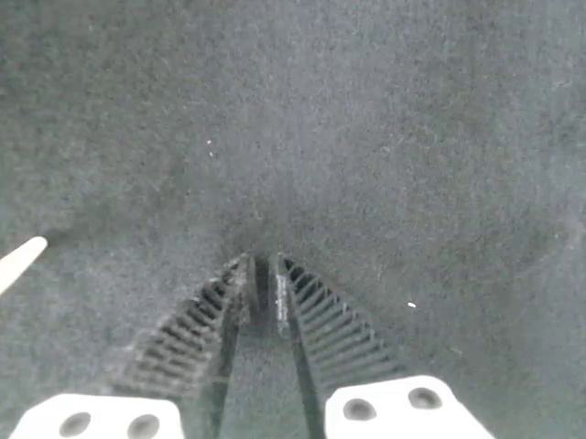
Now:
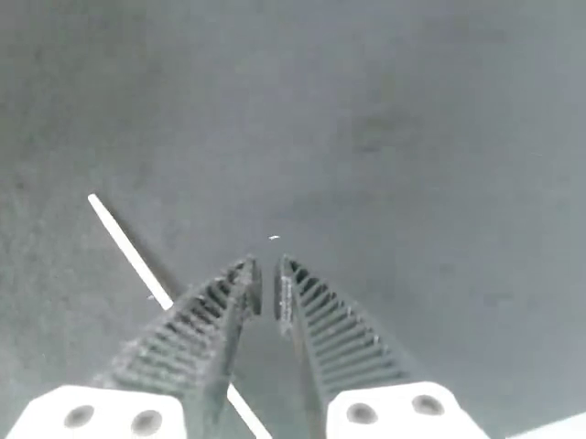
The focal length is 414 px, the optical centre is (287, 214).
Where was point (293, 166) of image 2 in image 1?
[476, 180]
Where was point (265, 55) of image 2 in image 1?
out of view
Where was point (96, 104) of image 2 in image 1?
[122, 17]
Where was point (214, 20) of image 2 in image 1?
out of view
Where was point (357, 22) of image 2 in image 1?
out of view
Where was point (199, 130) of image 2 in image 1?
[313, 92]
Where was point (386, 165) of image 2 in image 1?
out of view
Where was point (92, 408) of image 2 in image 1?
on the gripper
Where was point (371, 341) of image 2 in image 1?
on the gripper
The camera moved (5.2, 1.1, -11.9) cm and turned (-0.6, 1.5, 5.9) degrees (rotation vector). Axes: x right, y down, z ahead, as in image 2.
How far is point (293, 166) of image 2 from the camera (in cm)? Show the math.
Same point in image 1: (476, 180)
Lens distortion: small
Corrected for the turn = (476, 180) rotated by (0.6, -1.5, -5.9) degrees = (459, 158)
Shift in x = 459 - 293 = 166 px
Pixels from centre = 459 - 287 = 172 px
Depth = (focal length * move right - pixels from centre * move ahead) / shift = (414 * 5.2 - 172 * (-11.9)) / 166 = (2152.8 - (-2046.8)) / 166 = 4199.6 / 166 = 25.3 cm
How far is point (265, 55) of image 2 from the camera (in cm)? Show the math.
Same point in image 1: out of view, so can't triangulate
Depth: about 24.5 cm
